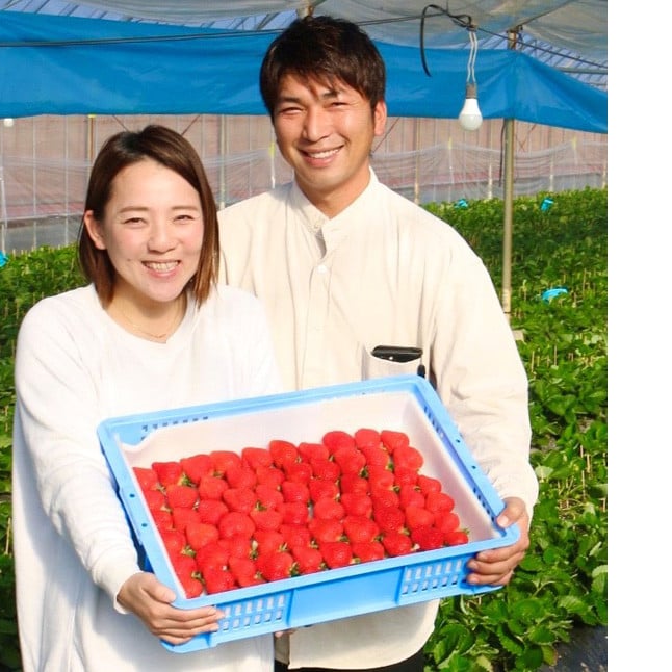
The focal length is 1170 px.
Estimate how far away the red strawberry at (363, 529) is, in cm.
148.5
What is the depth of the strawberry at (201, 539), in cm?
141.4
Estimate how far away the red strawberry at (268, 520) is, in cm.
146.5
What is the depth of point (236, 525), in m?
1.443
